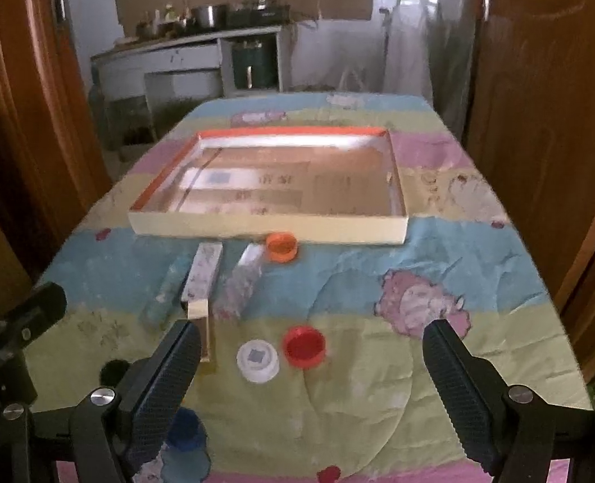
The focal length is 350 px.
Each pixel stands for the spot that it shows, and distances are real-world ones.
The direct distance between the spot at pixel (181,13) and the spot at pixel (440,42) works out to 5.5 feet.
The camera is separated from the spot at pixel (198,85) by 6.6 feet.
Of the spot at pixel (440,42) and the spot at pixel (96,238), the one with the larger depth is the spot at pixel (440,42).
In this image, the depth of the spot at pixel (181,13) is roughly 6.3 feet.
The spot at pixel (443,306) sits 0.9 feet from the camera.
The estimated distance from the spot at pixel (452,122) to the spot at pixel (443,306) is 5.1 feet.
